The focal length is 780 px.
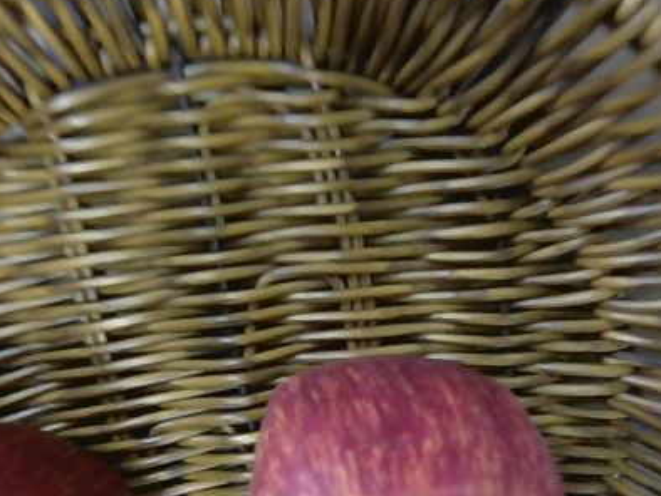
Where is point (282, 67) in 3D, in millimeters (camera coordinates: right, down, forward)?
(-10, -39, 172)

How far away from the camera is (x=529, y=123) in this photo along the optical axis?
0.17m

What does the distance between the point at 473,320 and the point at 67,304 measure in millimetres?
96

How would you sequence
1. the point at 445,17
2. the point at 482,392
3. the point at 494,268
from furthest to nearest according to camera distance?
the point at 494,268
the point at 445,17
the point at 482,392

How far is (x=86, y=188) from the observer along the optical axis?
0.585ft

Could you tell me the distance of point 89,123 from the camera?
174mm

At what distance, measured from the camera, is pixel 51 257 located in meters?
0.18

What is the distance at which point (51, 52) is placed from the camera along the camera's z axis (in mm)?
169

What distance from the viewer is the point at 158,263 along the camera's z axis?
0.18 metres

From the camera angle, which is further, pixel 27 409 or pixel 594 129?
pixel 27 409

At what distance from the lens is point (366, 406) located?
0.431 ft

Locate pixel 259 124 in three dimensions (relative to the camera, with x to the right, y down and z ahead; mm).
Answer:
(-16, -27, 175)

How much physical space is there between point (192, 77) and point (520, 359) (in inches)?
3.97

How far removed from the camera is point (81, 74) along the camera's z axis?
0.17m

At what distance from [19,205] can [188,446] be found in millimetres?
69

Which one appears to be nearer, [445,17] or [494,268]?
[445,17]

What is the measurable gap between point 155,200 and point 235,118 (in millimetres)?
26

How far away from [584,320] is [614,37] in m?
0.07

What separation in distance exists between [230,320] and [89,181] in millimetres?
45

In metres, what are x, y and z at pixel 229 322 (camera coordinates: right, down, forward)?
(-0.024, 0.018, 0.187)

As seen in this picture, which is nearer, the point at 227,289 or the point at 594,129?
the point at 594,129

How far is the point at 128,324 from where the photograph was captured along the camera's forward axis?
0.19m

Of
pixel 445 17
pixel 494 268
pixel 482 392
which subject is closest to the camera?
pixel 482 392
